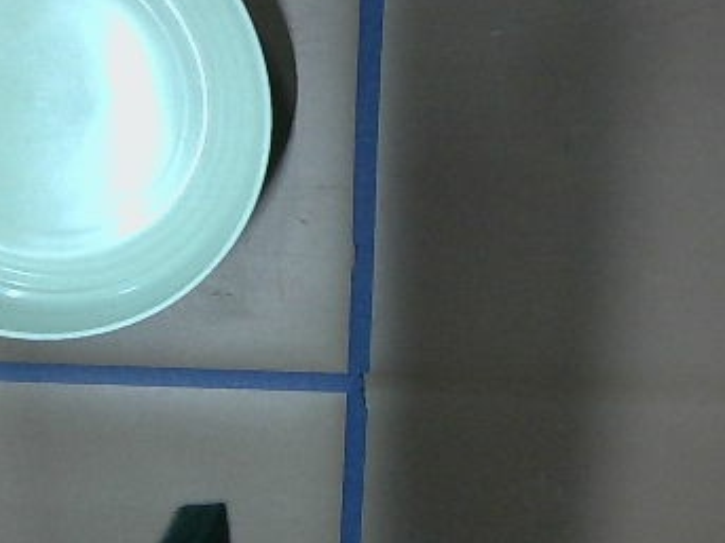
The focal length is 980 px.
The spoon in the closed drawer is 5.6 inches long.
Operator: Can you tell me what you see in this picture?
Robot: I see a pale green dish partly in view on a grayish-brown surface marked with strips of blue tape, with a small dark object at the bottom edge.
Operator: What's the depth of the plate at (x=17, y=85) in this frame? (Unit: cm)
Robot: 41.8
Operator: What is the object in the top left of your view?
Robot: A pale green plate
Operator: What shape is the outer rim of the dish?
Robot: Round
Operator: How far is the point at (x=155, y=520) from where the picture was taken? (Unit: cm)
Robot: 49.4
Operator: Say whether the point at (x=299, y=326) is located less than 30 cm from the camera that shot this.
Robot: No.
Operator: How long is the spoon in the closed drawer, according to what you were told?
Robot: The spoon in the closed drawer is 5.6 inches long.
